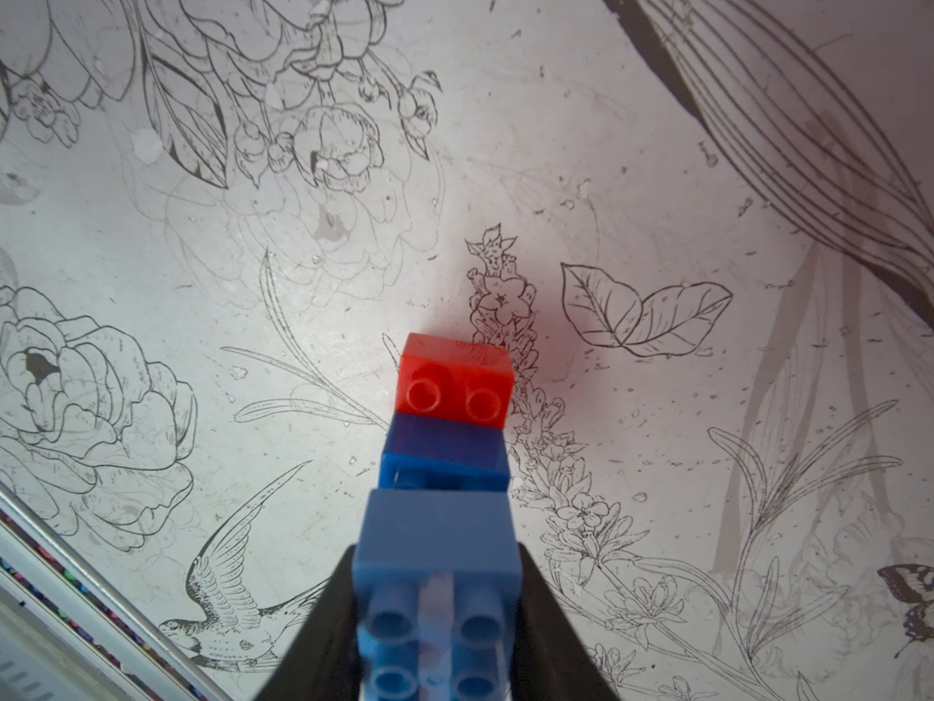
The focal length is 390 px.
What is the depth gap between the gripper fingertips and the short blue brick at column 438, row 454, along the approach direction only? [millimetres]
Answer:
13 millimeters
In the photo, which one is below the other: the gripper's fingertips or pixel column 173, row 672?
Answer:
pixel column 173, row 672
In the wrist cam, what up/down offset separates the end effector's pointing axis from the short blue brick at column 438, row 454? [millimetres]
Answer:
up 22 millimeters
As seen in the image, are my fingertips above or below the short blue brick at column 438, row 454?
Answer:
below
